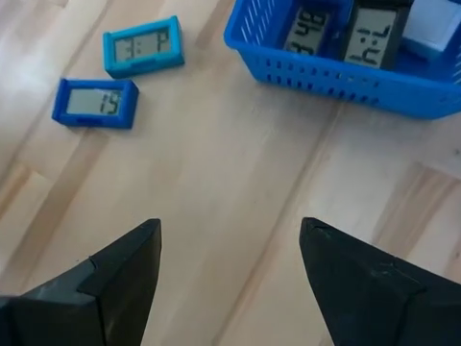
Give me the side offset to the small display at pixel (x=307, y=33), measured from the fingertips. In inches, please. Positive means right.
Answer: +2.5
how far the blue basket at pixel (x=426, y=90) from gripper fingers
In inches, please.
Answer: 5.3
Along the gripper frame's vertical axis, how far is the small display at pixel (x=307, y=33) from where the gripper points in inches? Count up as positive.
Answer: +3.0
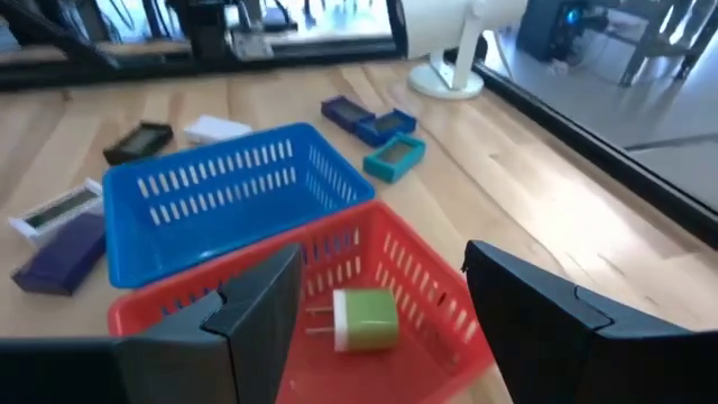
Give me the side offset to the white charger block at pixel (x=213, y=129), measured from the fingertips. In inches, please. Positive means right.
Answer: -6.4
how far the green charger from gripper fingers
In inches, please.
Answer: 4.0
